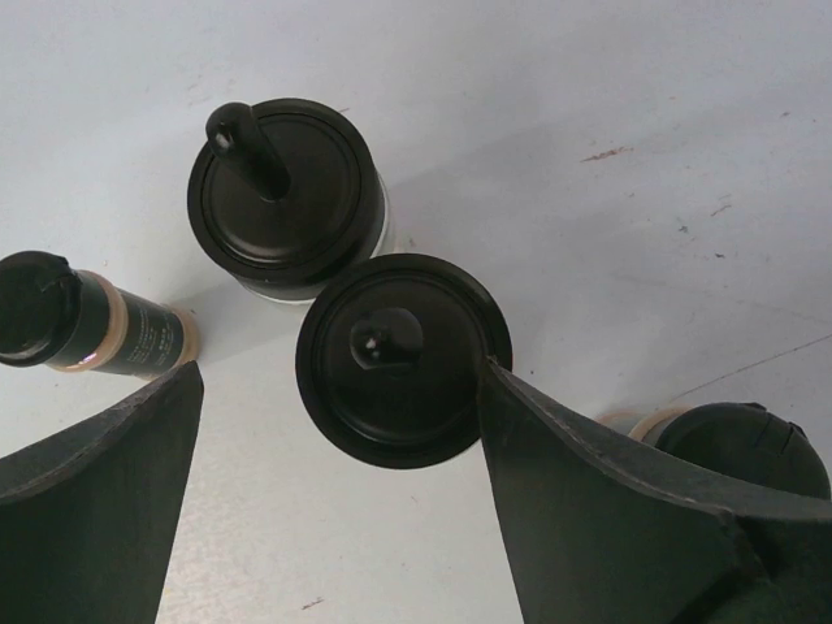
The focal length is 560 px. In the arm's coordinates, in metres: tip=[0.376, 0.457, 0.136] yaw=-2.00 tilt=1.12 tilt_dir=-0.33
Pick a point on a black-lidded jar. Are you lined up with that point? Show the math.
Black-lidded jar: pixel (57, 319)
Going straight down, the gripper lands at: (344, 379)
Gap right in the picture: about -0.098 m
Gap up in the picture: about 0.022 m
Picture right, in the arm's axes = (cos(yaw), sin(yaw)) = (cos(-2.00), sin(-2.00)) = (-0.416, -0.909)
Picture up, in the arm's axes = (-sin(yaw), cos(yaw)) = (0.909, -0.416)
Move = gap right * picture right + gap up * picture up = -0.098 * (-0.416, -0.909) + 0.022 * (0.909, -0.416) = (0.061, 0.080) m
New position = tip + move = (0.376, 0.457) + (0.061, 0.080) = (0.437, 0.537) m
Distance to move = sqrt(0.061^2 + 0.080^2) = 0.101 m
Lined up (within 0.02 m)? 0.101 >= 0.02, so no
